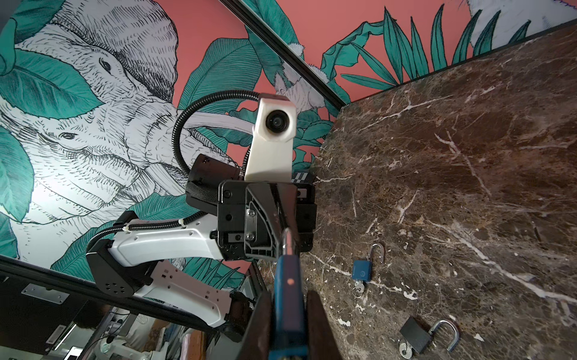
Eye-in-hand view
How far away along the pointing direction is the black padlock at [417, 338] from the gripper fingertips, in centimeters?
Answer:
9.3
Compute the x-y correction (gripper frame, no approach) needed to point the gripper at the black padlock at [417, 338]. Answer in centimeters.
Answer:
right 17.9; down 20.6
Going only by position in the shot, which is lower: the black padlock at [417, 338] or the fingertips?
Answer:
the black padlock at [417, 338]
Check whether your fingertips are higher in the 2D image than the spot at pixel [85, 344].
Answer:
yes
